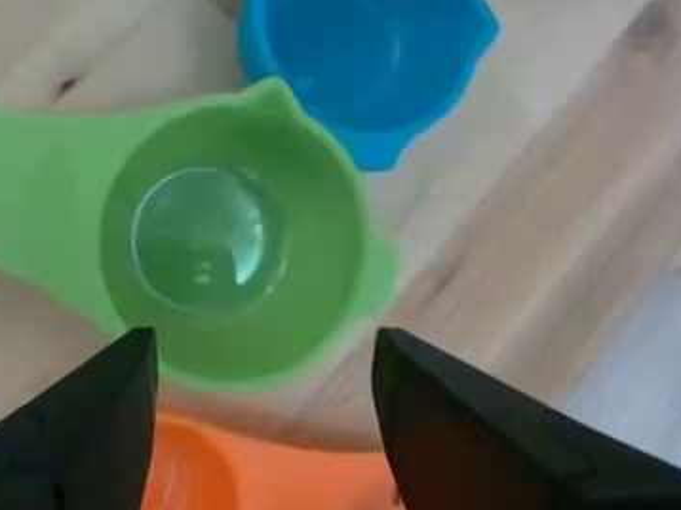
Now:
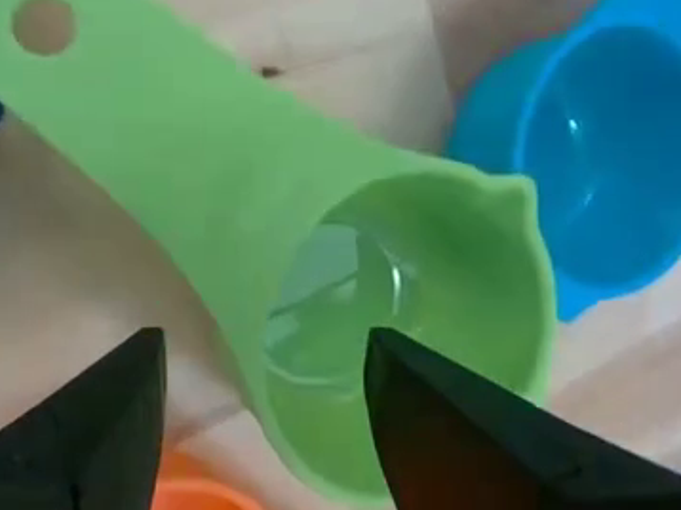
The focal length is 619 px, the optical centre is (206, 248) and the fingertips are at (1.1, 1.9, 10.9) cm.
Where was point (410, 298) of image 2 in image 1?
[261, 195]
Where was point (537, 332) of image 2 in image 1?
[350, 188]
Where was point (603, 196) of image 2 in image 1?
[398, 34]
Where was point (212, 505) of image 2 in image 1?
[179, 434]
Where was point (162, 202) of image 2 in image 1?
out of view
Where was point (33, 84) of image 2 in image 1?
out of view
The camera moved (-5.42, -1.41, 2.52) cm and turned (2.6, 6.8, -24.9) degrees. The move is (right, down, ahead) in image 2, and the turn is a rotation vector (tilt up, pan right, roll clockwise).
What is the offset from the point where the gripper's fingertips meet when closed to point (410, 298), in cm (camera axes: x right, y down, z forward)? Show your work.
In image 1: (261, 195)
Lens distortion: small
Without the rotation = (261, 195) rotated by (-2.6, -6.8, 24.9) degrees = (201, 235)
Parallax in x = 201 − 410 = -209 px
Pixels from centre = 201 − 206 = -5 px
Depth = (focal length × move right − pixels from centre × move ahead) / parallax = (619 × (-5.42) − (-5) × 2.52) / (-209) = (-3354.98 − (-12.6)) / (-209) = -3342.38 / (-209) = 16.0 cm
Right of the camera = (x − centre x) × depth / focal length = (410 − 206) × 16.0 / 619 = 5.3 cm
Down from the camera = (y − centre y) × depth / focal length = (298 − 248) × 16.0 / 619 = 1.3 cm
From the fingertips = (right, down, depth) − fingertips = (5.3, 1.3, 16.0) − (1.1, 1.9, 10.9) = (4.2, -0.6, 5.1) cm
Between the fingers? no
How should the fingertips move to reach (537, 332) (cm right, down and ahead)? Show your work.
In image 1: (350, 188)
Lens distortion: small
Without the rotation = (350, 188) rotated by (-2.6, -6.8, 24.9) degrees = (282, 266)
Parallax in x = 282 − 537 = -255 px
Pixels from centre = 282 − 206 = 76 px
Depth = (focal length × move right − pixels from centre × move ahead) / parallax = (619 × (-5.42) − 76 × 2.52) / (-255) = (-3354.98 − 191.52) / (-255) = -3546.5 / (-255) = 13.9 cm
Right of the camera = (x − centre x) × depth / focal length = (537 − 206) × 13.9 / 619 = 7.4 cm
Down from the camera = (y − centre y) × depth / focal length = (332 − 248) × 13.9 / 619 = 1.9 cm
From the fingertips = (right, down, depth) − fingertips = (7.4, 1.9, 13.9) − (1.1, 1.9, 10.9) = (6.3, 0.0, 3.0) cm
Between the fingers? no
